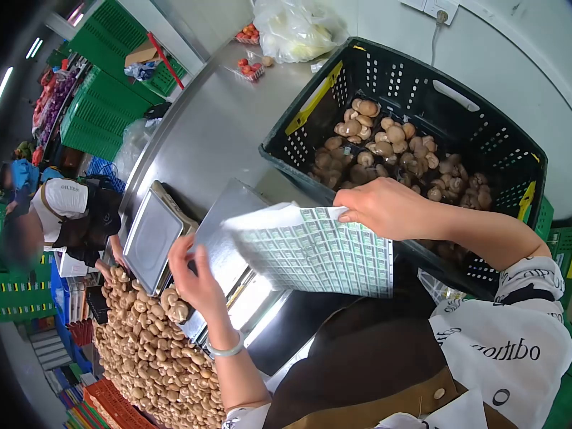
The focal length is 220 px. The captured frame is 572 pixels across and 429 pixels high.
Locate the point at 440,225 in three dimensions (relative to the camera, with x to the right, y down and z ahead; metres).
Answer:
(0.178, 0.013, 0.211)

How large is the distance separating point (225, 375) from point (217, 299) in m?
0.155

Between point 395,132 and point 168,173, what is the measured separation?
2.669 feet

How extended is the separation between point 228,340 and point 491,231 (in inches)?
16.02

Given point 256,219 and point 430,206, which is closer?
point 430,206

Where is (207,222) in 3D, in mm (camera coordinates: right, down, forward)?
(-199, 21, 532)

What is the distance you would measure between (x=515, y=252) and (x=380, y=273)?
0.748ft

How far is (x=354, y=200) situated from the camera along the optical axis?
0.244 m

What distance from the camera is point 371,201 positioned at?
23.2 centimetres

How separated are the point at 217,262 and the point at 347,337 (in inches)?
13.70

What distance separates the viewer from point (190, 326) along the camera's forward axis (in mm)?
525

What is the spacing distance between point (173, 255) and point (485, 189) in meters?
0.704

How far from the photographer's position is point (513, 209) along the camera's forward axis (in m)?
0.304

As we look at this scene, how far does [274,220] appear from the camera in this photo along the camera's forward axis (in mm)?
305

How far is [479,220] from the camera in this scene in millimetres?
192

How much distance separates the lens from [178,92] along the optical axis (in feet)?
3.538

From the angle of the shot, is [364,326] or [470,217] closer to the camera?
[470,217]

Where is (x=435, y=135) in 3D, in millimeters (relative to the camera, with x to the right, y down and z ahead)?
(425, -229, 496)

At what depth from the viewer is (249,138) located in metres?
0.712

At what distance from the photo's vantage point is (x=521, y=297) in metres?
0.136
